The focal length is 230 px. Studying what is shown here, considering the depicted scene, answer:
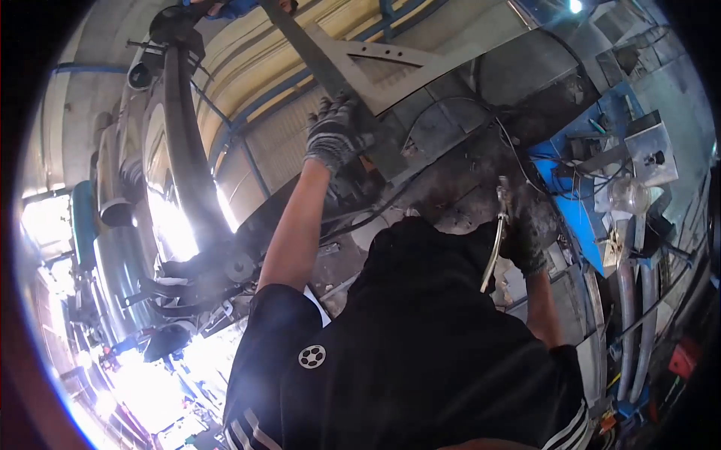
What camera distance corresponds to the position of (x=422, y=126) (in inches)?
49.45

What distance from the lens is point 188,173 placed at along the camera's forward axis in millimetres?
573

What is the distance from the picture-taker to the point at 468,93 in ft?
3.635

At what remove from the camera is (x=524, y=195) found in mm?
1184

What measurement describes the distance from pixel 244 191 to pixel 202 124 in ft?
1.628

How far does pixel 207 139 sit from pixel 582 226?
1952 millimetres

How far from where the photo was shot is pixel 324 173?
382mm

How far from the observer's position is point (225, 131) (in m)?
1.055

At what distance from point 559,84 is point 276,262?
1.685 m

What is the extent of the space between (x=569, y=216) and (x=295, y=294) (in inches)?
49.24

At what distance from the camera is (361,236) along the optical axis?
152.8cm

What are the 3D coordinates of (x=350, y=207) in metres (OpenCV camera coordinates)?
(-0.158, -0.075, 1.477)

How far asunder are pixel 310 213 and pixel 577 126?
1024 mm

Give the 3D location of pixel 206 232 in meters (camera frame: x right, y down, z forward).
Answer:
(-0.457, 0.036, 0.503)

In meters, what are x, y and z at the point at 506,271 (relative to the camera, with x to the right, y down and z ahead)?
(0.832, 0.331, 1.255)

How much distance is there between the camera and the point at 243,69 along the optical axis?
1735 mm

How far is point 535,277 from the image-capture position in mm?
389

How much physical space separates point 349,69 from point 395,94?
5.18 inches
